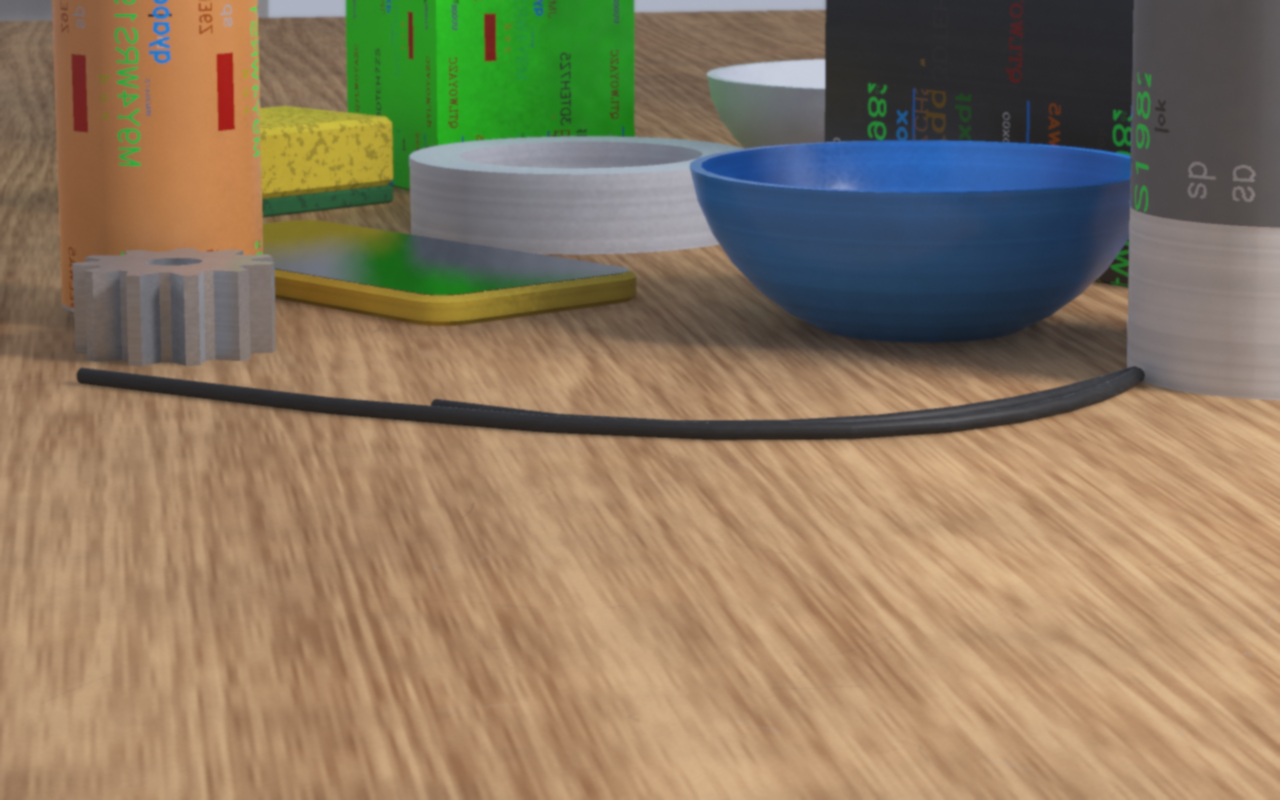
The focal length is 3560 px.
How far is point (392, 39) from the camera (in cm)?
122.0
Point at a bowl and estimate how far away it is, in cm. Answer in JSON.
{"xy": [918, 238], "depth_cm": 86.6}
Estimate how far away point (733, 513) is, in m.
0.70
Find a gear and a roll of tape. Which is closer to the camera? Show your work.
Gear: at (174, 306), depth ≈ 87.2 cm
Roll of tape: at (562, 196), depth ≈ 106.0 cm
Depths: 87.2 < 106.0
Answer: gear
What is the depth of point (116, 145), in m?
0.91
